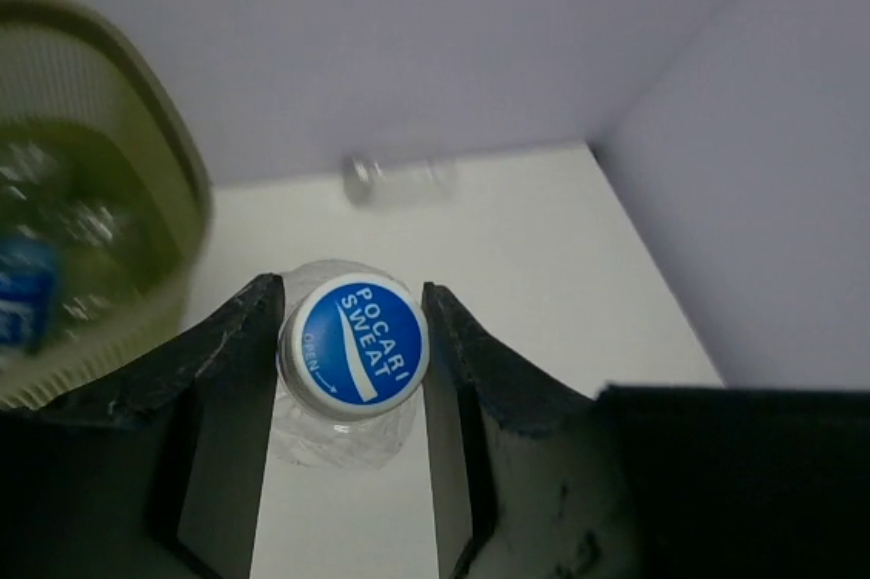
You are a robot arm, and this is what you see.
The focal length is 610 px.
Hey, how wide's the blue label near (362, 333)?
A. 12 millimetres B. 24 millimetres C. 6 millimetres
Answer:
B
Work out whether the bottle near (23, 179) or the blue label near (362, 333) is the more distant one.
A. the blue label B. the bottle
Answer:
B
